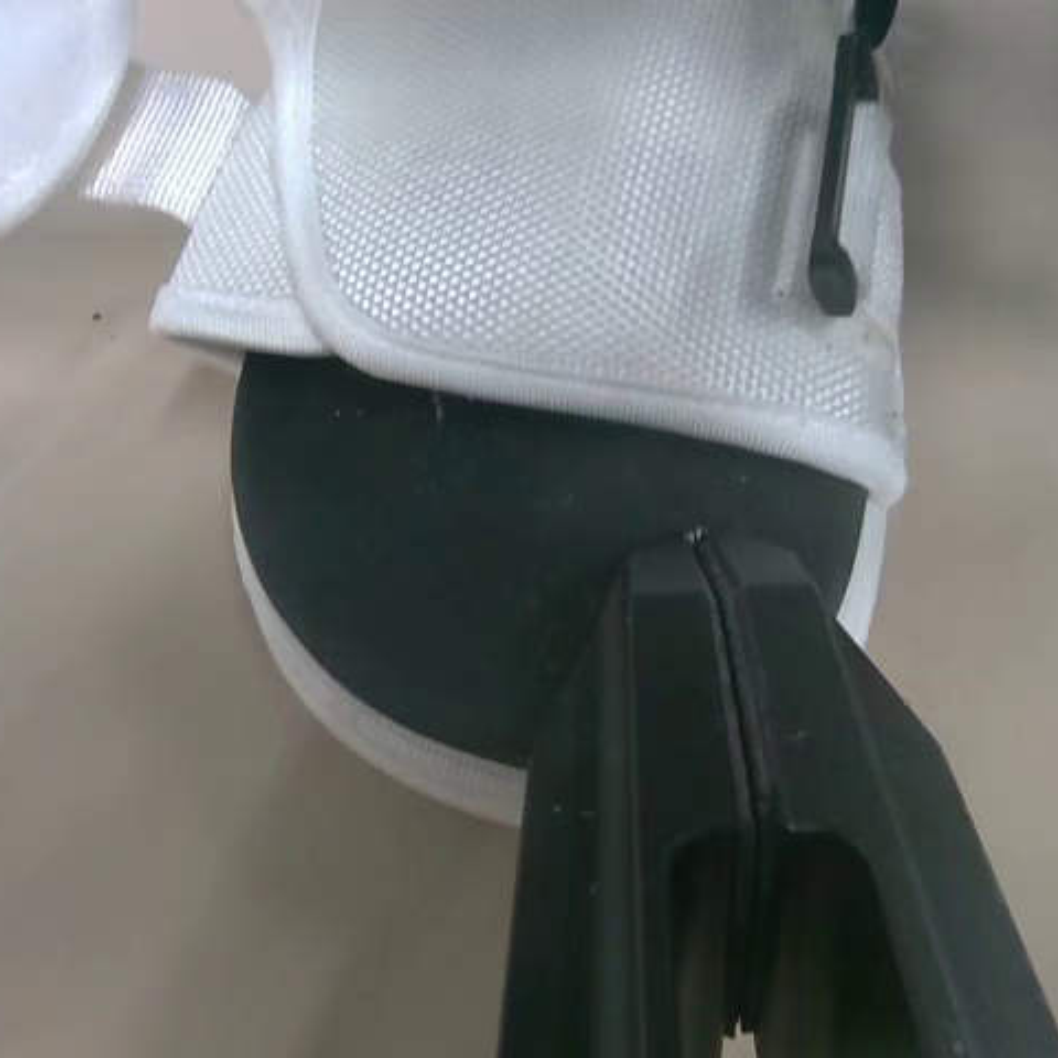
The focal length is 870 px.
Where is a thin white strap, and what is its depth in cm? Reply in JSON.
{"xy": [173, 122], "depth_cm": 13.0}
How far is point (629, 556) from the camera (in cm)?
9.1
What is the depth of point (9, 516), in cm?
14.1
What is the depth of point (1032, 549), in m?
0.123
